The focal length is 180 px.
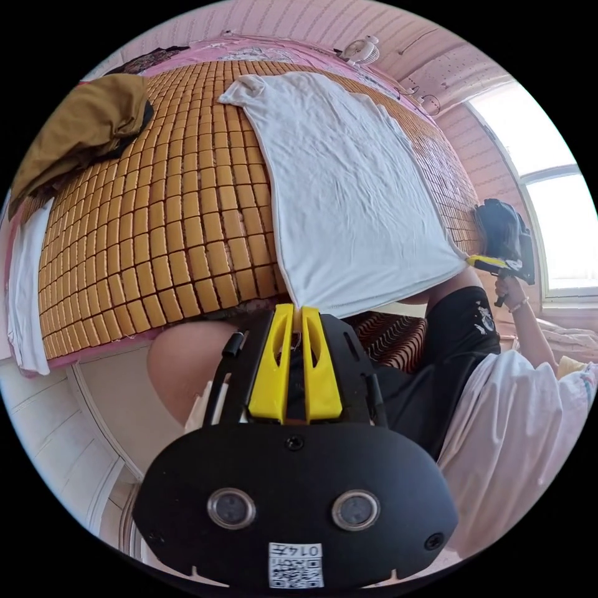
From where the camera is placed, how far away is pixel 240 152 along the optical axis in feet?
0.621

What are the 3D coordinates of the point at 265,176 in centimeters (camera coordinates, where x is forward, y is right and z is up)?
(20.5, -5.2, 17.9)

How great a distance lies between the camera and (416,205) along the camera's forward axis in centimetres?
31.2

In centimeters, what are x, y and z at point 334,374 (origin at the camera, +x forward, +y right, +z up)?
(7.4, 1.4, -3.1)

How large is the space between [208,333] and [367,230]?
0.890 ft

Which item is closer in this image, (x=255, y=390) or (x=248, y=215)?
(x=255, y=390)

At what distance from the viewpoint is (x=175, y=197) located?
16.2cm

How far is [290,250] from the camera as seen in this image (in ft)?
0.680

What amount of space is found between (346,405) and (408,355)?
314 mm

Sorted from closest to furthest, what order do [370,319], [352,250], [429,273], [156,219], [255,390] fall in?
[255,390] → [156,219] → [352,250] → [429,273] → [370,319]

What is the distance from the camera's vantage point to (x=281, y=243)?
0.657 ft

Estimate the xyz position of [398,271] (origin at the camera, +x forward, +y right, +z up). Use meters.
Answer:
(0.274, 0.167, 0.056)

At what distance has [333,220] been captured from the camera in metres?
0.232

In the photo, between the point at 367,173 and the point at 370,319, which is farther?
the point at 370,319

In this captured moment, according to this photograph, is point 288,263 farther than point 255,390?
Yes

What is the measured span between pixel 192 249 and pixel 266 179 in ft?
0.456

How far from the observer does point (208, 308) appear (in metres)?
0.187

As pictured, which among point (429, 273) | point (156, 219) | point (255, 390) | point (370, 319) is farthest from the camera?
point (370, 319)

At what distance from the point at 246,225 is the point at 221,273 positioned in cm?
6.6

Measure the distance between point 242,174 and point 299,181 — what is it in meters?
0.081

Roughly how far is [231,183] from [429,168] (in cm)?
60.9

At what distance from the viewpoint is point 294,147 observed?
0.688 feet

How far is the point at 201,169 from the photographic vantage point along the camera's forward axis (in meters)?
0.172
